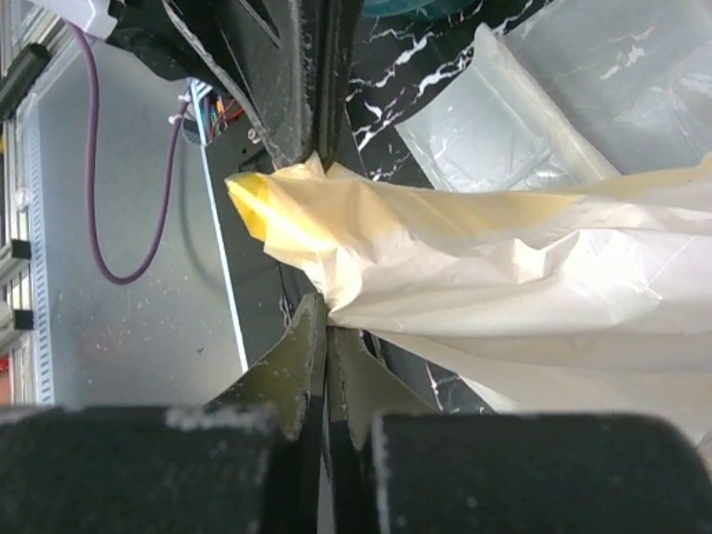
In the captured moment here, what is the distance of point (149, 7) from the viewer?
397 mm

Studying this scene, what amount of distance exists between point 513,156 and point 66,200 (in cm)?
61.0

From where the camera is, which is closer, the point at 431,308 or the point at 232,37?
the point at 431,308

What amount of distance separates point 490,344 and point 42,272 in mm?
755

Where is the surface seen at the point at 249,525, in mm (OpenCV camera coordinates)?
(-7, 16, 33)

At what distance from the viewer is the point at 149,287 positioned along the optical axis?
57.1 cm

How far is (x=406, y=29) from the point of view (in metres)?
0.42

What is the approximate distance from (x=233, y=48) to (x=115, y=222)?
0.52m

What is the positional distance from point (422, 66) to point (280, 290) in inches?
8.39

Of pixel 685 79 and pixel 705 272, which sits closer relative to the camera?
pixel 705 272

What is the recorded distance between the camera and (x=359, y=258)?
0.382 feet

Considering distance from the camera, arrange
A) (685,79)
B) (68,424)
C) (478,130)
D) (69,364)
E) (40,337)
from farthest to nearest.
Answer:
(40,337)
(69,364)
(478,130)
(685,79)
(68,424)

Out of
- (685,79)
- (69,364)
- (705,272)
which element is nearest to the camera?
(705,272)

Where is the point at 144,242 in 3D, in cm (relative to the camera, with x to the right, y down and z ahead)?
(-23.5, -2.8, 58.7)

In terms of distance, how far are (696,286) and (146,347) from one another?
1.768 feet

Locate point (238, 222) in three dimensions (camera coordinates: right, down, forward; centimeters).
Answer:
(-11.1, -4.1, 50.1)

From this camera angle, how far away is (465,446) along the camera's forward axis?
34mm

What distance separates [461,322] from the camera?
0.12 m

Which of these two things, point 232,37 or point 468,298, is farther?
point 232,37

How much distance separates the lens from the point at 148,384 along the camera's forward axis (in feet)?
1.80

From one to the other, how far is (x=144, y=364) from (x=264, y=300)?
0.602 feet

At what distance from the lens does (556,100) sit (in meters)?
0.35

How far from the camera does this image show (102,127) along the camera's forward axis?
681mm
